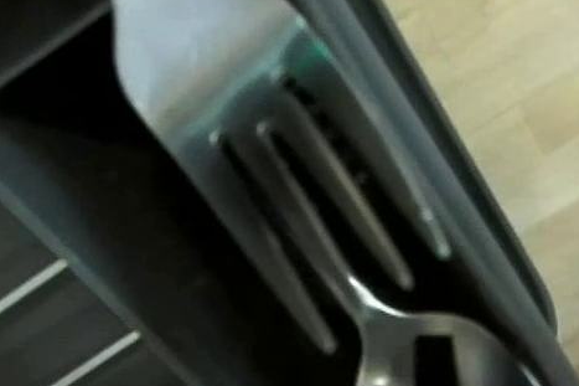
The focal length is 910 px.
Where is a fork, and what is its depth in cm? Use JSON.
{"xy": [223, 55], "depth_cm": 12.9}
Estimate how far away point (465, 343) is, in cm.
17.0
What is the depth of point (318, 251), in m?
0.139
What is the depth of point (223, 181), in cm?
13.3
